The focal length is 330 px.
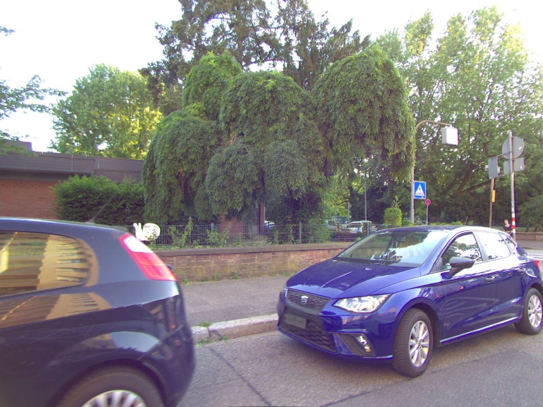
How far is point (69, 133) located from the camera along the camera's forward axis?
49530mm

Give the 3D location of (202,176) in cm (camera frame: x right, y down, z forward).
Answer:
(-192, -72, 924)

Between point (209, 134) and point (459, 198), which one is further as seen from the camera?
point (459, 198)

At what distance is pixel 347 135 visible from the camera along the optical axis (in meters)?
8.21

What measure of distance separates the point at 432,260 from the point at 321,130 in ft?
19.0

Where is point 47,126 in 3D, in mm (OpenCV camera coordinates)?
(-30290, -10030, 44906)

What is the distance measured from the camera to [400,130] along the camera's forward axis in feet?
27.3

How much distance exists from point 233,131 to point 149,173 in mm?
2993

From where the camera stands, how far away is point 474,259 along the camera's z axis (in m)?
3.94

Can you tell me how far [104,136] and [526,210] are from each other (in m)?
47.8

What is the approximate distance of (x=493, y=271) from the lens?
4.07 metres

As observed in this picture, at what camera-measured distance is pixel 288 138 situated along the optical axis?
844 centimetres

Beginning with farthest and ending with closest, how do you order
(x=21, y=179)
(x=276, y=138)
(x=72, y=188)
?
1. (x=21, y=179)
2. (x=72, y=188)
3. (x=276, y=138)

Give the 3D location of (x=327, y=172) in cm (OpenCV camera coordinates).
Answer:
(201, -107, 1203)

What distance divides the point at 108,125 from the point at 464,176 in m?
39.8

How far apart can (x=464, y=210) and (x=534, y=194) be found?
5028 millimetres

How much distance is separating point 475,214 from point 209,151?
26803mm

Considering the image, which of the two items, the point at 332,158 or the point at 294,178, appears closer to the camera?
the point at 294,178

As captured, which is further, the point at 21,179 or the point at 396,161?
the point at 21,179

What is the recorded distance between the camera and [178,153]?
9.11 m

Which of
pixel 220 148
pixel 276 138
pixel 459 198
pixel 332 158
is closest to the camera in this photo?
pixel 276 138

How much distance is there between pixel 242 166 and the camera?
8195mm

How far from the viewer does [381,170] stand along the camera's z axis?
110 feet
